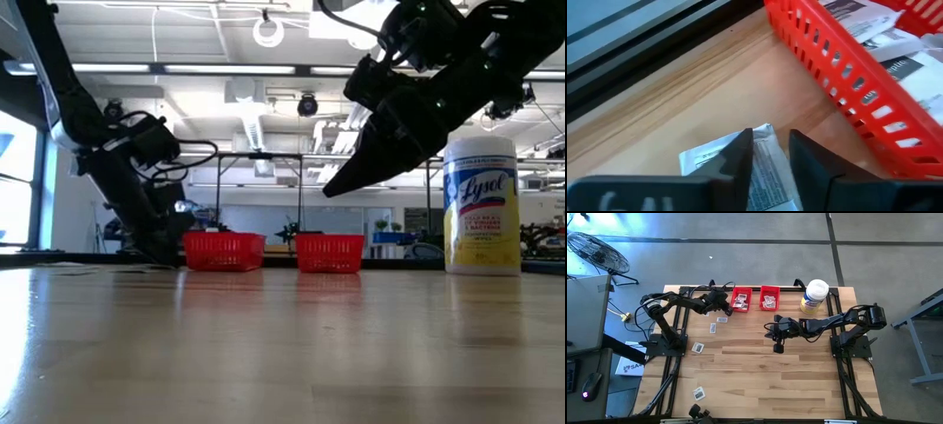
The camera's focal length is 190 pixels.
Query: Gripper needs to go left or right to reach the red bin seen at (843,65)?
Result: Right.
